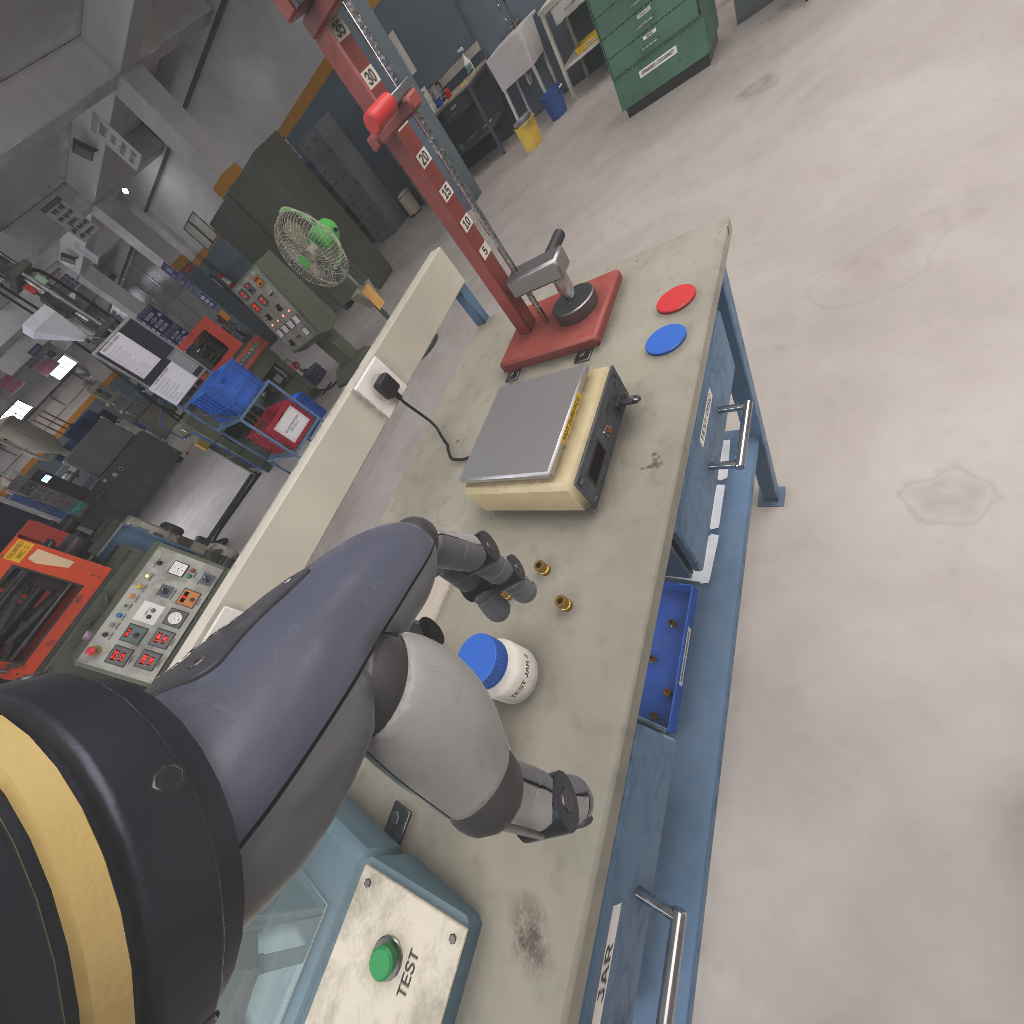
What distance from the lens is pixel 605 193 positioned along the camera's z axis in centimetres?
313.3

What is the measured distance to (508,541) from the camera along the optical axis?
586mm

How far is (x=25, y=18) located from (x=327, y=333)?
15.163 feet

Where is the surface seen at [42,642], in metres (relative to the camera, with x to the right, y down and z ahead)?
(-2.322, 0.645, 2.011)

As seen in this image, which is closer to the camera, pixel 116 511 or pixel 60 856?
pixel 60 856

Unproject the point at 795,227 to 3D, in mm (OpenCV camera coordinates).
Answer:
(1247, -1251, 1788)

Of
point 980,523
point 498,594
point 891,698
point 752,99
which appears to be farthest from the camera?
point 752,99

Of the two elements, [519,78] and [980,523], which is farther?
[519,78]

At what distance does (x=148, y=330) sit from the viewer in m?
3.237

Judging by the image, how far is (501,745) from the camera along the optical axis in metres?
0.104

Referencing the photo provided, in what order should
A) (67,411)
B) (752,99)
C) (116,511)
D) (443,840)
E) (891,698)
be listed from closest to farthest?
(443,840) < (891,698) < (752,99) < (116,511) < (67,411)

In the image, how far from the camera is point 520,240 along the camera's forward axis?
12.078 ft

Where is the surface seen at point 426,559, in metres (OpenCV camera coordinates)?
(-0.026, 0.014, 0.123)

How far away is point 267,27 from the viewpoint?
236.81 inches

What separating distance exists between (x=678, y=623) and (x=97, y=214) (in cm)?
1220.2

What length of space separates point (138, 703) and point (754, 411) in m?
1.133

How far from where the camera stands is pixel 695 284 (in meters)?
0.636

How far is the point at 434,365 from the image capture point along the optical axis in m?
3.356

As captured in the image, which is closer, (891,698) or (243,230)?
(891,698)

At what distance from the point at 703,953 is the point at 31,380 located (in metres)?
21.898

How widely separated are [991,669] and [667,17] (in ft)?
15.077

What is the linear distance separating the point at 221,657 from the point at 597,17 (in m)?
4.998

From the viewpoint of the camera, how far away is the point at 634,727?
1.288ft
